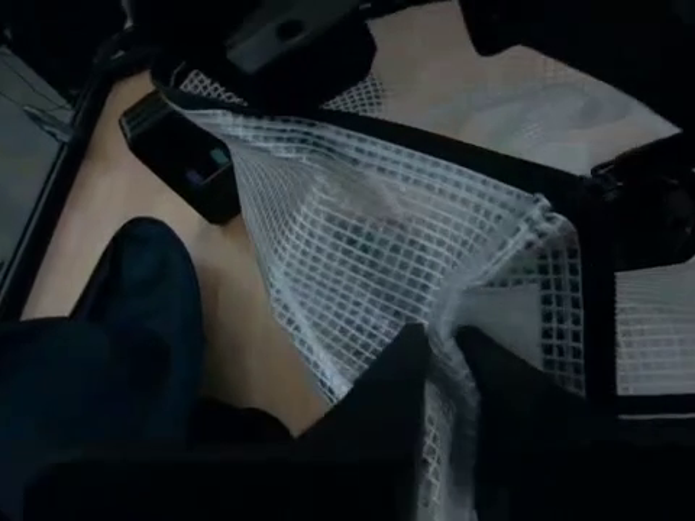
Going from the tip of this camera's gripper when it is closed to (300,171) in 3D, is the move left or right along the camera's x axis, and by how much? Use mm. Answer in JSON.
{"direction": "left", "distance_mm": 33}

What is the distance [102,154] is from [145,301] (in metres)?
0.276

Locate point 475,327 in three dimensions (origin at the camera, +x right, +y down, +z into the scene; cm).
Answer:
(2.8, 1.5, 10.1)

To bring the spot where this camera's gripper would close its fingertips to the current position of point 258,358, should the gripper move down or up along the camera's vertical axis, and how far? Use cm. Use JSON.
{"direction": "down", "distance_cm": 4.5}

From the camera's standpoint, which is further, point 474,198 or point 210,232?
point 210,232

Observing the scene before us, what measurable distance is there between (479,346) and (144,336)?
223mm

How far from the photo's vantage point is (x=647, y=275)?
0.781 feet

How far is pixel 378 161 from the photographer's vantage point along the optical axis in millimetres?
127

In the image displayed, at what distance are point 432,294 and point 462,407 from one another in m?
0.037

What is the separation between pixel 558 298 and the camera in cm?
9.9

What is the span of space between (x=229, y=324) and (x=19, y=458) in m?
0.149

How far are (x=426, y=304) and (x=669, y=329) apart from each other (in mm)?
166

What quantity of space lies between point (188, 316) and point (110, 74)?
49.7 cm

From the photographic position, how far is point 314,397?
0.283 metres

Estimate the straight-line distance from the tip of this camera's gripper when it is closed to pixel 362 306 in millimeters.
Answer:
27

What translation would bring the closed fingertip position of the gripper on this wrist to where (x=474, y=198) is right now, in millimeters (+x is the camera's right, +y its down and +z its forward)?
(11, -34, 1)

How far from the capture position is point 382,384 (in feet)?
0.238

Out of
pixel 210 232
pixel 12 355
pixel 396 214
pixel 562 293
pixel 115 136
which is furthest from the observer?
pixel 115 136

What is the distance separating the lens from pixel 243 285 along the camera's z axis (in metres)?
0.355

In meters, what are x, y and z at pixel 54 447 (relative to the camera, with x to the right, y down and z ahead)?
(-0.125, 0.080, 0.209)

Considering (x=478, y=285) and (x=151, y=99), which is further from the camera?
(x=151, y=99)

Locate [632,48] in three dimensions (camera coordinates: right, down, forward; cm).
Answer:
(5.0, -3.7, 7.8)

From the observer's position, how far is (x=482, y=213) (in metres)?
0.107

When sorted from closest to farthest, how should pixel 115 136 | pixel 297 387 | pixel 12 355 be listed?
pixel 12 355 < pixel 297 387 < pixel 115 136

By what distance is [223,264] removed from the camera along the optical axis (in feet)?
1.232

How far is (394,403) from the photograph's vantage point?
0.218ft
